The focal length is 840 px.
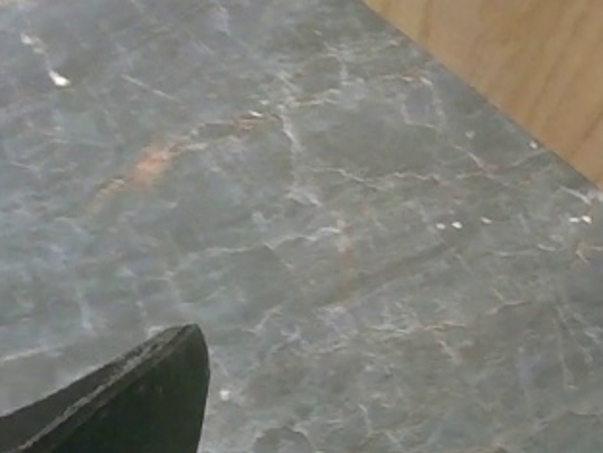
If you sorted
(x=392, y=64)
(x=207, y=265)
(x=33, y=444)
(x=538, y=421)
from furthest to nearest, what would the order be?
(x=392, y=64) → (x=207, y=265) → (x=538, y=421) → (x=33, y=444)

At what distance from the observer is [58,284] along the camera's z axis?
0.359 meters

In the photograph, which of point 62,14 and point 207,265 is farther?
point 62,14

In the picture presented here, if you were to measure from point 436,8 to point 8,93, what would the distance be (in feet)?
0.615

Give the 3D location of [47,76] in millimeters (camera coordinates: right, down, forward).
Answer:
(-107, -65, 390)

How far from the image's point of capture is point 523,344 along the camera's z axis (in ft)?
1.138

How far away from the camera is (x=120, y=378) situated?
12.0 centimetres

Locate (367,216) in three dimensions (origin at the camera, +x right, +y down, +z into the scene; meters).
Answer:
(0.030, -0.004, 0.367)

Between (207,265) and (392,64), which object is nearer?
(207,265)

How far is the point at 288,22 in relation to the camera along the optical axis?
400 millimetres

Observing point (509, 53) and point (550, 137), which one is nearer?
point (509, 53)

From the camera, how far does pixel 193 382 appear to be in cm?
14.6

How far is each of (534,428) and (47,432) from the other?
10.74 inches

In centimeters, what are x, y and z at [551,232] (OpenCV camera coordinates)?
(11.3, 0.3, 36.4)

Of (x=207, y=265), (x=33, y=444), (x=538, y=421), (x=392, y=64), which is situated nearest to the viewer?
(x=33, y=444)

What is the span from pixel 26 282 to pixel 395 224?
15.2 cm

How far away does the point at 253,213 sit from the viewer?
36.8cm

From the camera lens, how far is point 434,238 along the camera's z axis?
0.364m

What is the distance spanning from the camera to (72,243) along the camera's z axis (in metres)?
0.365

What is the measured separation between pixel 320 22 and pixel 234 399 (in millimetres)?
179

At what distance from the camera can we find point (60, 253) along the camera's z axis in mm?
364

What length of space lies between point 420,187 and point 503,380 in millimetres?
93

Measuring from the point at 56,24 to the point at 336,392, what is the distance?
0.207 meters
